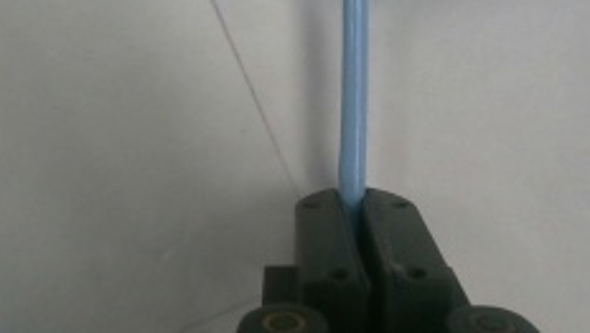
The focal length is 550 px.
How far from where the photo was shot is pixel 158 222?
112 mm

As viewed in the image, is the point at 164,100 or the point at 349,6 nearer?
the point at 349,6

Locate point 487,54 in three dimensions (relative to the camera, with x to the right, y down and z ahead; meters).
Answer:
(0.039, -0.023, 0.115)

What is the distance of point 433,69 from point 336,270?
57mm

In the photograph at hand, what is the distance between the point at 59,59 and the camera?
0.108 metres

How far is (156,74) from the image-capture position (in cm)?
11.0

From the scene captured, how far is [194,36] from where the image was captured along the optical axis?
0.110 meters

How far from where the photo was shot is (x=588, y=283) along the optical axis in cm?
12.2

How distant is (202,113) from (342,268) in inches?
1.98

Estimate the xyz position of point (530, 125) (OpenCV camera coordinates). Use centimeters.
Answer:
(5.0, -0.8, 11.7)

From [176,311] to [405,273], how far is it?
59 millimetres

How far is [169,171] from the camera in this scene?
11.1cm

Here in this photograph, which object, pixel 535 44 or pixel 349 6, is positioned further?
pixel 535 44

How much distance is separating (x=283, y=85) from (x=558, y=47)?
2.27 inches

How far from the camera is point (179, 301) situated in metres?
0.114

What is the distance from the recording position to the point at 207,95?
0.111 meters

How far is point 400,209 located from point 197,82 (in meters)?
0.047

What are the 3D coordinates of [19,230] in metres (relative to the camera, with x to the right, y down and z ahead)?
(-0.055, 0.013, 0.110)

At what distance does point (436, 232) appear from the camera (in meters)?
0.117

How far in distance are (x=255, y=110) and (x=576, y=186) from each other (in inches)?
2.79
